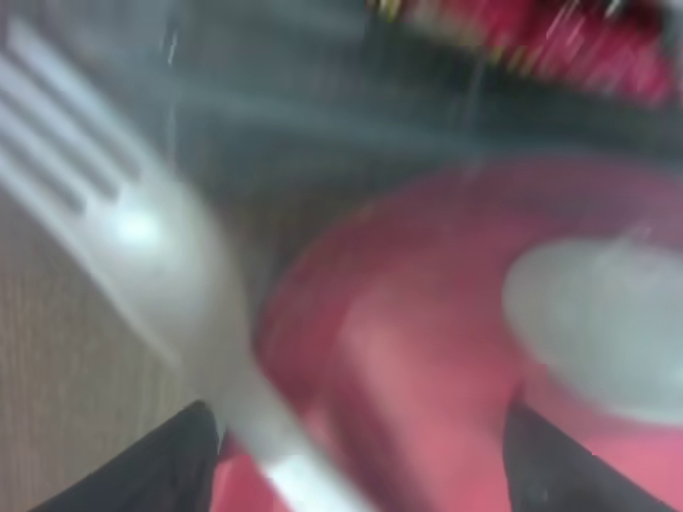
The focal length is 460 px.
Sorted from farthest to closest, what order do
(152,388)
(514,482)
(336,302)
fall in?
(152,388), (336,302), (514,482)

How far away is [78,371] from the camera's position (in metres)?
0.135

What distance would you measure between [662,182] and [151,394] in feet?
0.440

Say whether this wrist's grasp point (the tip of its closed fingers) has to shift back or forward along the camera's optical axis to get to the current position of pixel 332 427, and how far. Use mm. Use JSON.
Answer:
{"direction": "forward", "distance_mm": 24}

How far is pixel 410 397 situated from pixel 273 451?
3.6cm

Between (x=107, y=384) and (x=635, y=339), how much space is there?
0.447 ft

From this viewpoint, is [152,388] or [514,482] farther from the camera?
[152,388]

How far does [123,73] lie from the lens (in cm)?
9.9

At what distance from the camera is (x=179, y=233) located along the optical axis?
0.364 ft

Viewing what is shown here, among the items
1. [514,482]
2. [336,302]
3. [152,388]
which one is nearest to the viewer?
[514,482]

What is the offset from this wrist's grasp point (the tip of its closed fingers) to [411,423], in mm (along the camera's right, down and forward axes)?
(14, 7, 20)

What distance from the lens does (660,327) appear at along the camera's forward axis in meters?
0.093

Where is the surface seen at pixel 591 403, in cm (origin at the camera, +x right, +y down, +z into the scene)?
(5.6, 3.3, 10.0)

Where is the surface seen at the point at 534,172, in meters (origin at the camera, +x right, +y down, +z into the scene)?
(0.039, -0.017, 0.090)

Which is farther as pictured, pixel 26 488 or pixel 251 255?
pixel 26 488

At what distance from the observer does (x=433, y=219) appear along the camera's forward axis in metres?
0.098

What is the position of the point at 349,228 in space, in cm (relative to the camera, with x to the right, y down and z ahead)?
(0.2, -0.6, 10.3)

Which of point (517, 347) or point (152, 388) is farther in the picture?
point (152, 388)

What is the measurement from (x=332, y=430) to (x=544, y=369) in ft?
0.178

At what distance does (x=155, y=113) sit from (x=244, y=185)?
0.024m

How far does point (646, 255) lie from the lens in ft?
0.298

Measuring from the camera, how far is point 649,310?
9.3 centimetres

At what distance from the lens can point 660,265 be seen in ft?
0.297

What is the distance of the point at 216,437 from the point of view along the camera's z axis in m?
0.097

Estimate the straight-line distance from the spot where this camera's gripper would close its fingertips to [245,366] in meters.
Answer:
0.035

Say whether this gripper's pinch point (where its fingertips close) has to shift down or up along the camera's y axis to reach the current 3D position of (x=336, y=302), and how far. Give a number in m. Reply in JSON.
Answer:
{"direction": "up", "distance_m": 0.024}

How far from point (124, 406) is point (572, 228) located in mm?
128
